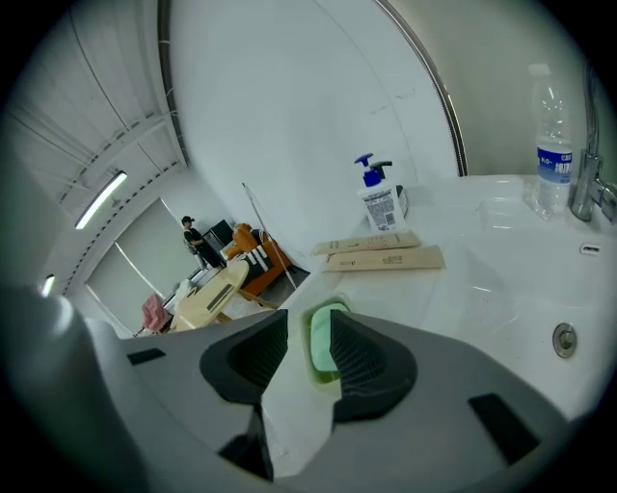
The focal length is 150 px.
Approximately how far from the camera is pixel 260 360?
6.7 cm

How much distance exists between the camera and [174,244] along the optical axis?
2834mm

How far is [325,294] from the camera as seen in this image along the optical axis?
9.39 inches

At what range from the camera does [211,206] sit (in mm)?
2974

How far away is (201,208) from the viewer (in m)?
2.90

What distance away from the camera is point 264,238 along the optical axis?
1.59m

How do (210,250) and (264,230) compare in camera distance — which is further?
(210,250)

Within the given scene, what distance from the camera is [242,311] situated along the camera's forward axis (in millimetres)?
1717

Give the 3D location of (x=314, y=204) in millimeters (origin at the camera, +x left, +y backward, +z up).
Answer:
(-24, -649, 170)

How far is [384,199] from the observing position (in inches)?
9.46

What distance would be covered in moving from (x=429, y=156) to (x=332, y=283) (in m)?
0.33

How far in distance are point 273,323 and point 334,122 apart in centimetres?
45.3

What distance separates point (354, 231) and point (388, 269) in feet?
0.44

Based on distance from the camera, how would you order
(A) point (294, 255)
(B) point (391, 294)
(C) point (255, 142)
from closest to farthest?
(B) point (391, 294) → (C) point (255, 142) → (A) point (294, 255)

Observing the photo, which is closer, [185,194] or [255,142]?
[255,142]

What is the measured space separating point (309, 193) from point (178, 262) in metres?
4.06

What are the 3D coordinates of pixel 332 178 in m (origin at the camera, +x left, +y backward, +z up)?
(-0.078, -0.477, 0.219)

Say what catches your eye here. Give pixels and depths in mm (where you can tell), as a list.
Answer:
- water bottle (549, 139)
- white counter (481, 279)
- pump bottle (378, 203): 249 mm
- darker green soap dish (320, 380)
- tap (589, 182)
